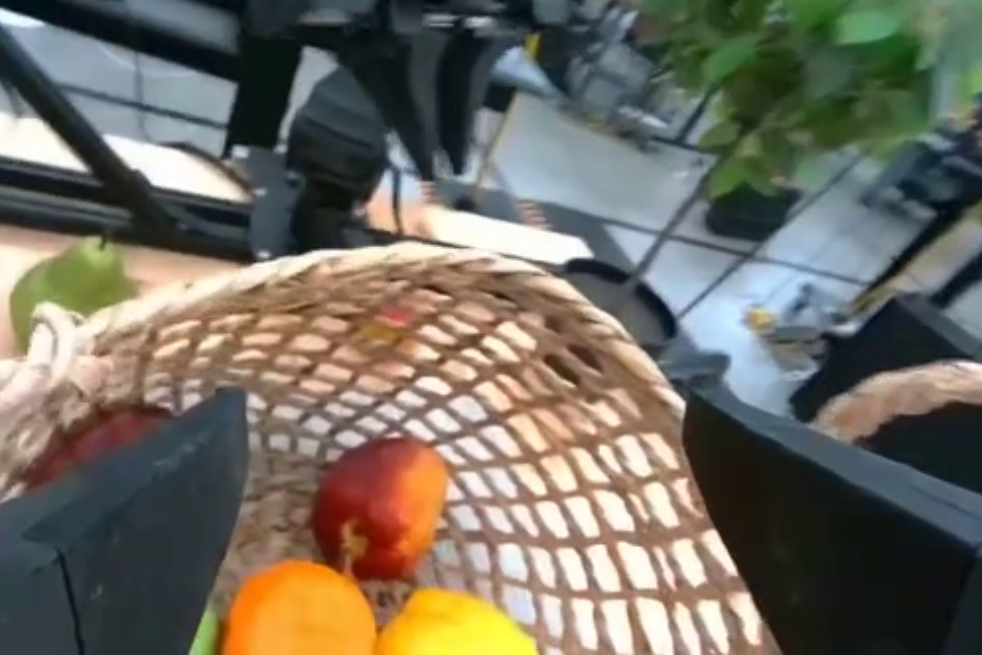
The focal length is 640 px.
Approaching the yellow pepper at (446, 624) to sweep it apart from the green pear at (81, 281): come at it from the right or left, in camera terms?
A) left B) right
A
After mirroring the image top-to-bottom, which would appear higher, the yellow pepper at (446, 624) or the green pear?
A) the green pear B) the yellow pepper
B
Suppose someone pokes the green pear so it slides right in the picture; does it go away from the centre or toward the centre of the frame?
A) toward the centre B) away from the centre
A
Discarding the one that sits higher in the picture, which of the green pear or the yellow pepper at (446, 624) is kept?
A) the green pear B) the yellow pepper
B
